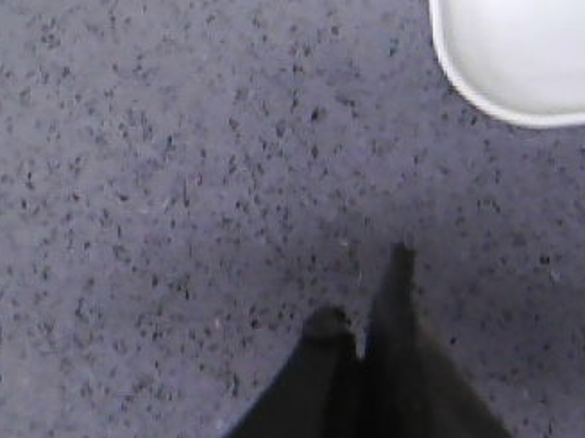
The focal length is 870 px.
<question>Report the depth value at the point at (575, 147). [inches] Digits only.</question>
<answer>10.5</answer>
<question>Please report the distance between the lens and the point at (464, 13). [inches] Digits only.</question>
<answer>10.9</answer>
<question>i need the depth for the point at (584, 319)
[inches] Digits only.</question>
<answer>10.2</answer>
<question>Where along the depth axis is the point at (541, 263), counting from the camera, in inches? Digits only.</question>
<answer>10.4</answer>
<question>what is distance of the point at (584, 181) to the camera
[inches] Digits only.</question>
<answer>10.4</answer>
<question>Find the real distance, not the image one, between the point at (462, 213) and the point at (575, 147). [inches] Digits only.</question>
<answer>1.6</answer>
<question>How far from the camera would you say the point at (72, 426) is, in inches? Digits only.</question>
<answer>11.3</answer>
